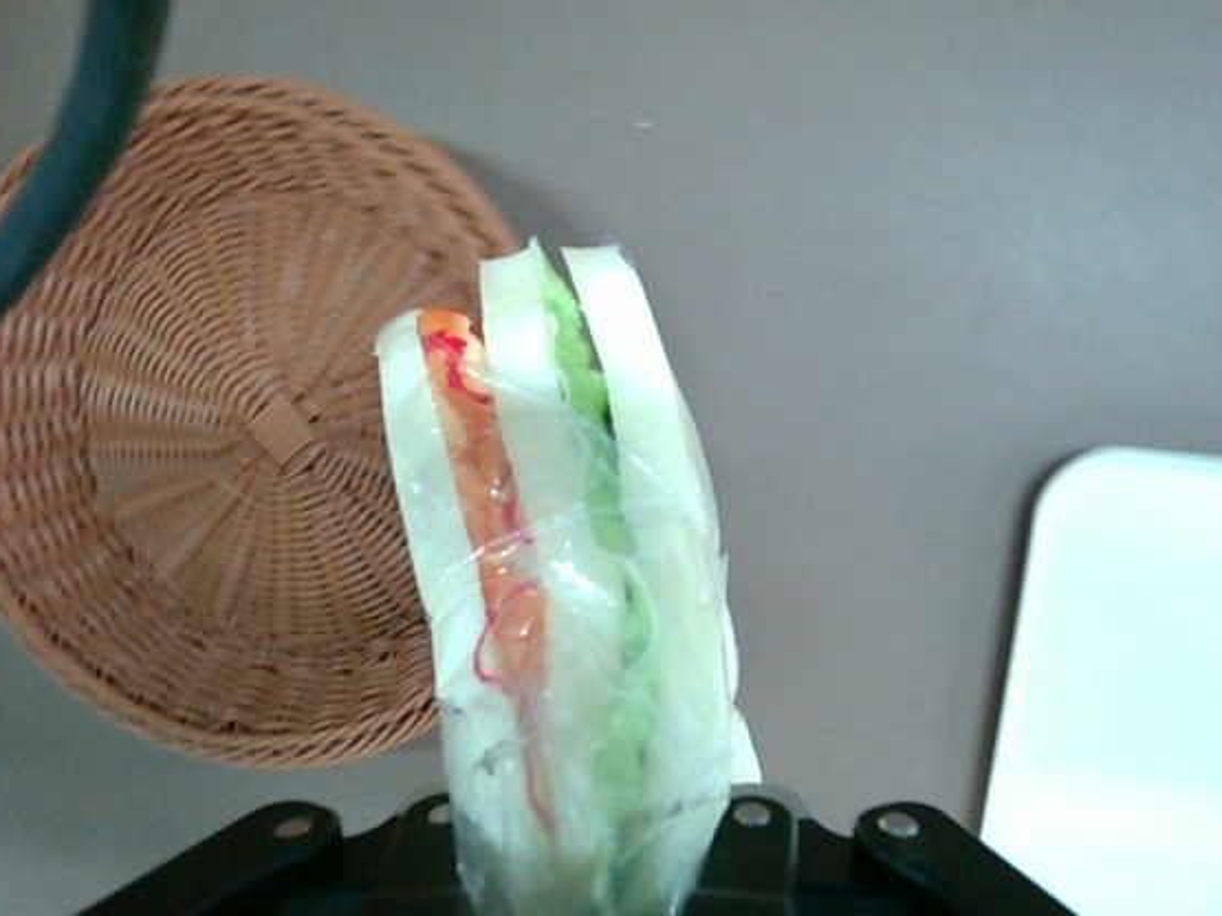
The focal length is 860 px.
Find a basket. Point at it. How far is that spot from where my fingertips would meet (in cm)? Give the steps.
Where the fingertips would meet: pixel (620, 743), depth: about 16.3 cm
Basket: pixel (190, 547), depth: about 41.3 cm
Ahead = object depth - fingertip depth = 41.3 - 16.3 = 25.0 cm
Right of the fingertips: about -22.8 cm
Down from the fingertips: about -1.5 cm
Total distance = sqrt(ahead^2 + right^2 + down^2) = sqrt(25.0^2 + (-22.8)^2 + (-1.5)^2) = 33.9 cm
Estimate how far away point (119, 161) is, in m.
0.360
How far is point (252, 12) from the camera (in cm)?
38.5
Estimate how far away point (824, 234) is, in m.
0.374
